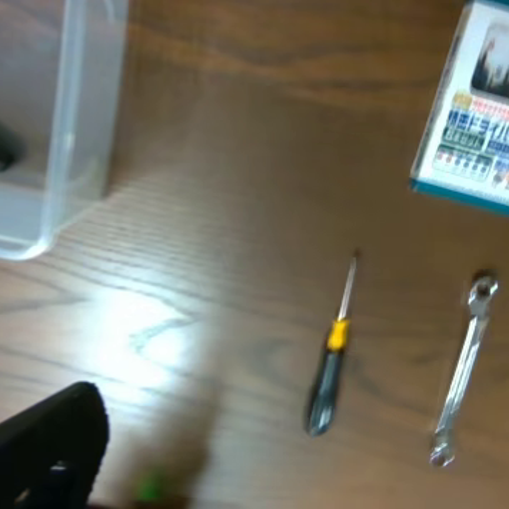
**Question:** Robot self-check: advance 40 centimetres in gripper direction; still short of the yellow-banded screwdriver? Yes or no?
**Answer:** No

**Question:** Robot self-check: advance 10 centimetres in gripper direction; still short of the metal wrench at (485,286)? Yes or no?
**Answer:** Yes

**Question:** Robot self-check: advance 37 centimetres in gripper direction; still short of the container at (20,50)? Yes or no?
**Answer:** No

**Question:** left or right of the gripper, the metal wrench?
**Answer:** Right

**Question:** To get my fingers lined up with the container at (20,50), which way and how far do I move sideways?
**Answer:** Left by 19.4 centimetres

**Question:** From the jaws, how far left or right is the yellow-banded screwdriver?
**Answer:** Right by 1.0 centimetres

